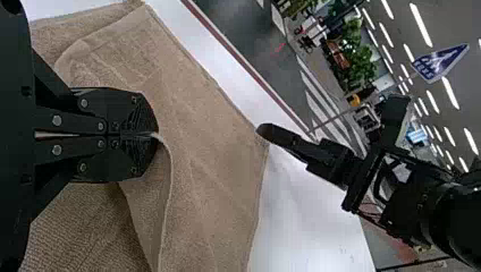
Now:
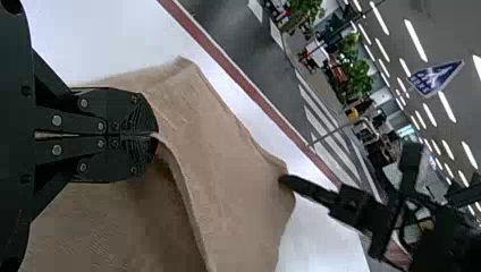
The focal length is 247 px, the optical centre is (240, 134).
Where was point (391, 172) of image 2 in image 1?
hidden
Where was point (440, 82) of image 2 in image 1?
[444, 66]
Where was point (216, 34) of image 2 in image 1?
[216, 18]
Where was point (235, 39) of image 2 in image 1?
[235, 23]
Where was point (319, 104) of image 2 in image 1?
[320, 91]
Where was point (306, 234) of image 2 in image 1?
[306, 209]
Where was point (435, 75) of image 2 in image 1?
[439, 59]
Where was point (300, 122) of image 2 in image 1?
[301, 109]
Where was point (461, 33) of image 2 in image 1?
[468, 16]
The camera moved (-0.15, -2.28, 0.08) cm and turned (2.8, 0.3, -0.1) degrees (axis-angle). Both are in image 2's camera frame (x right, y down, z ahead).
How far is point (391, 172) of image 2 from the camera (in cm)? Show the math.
Match in image 1: hidden, so can't triangulate
Depth: about 695.2 cm
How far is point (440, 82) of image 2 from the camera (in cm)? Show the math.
Match in image 1: (444, 66)
Lens distortion: small
With the camera's turn undone = (444, 66) rotated by (-2.8, -0.3, 0.1) degrees = (440, 79)
Disparity in y = 79 - 82 = -3 px, too small to triangulate
Depth: about 269.9 cm
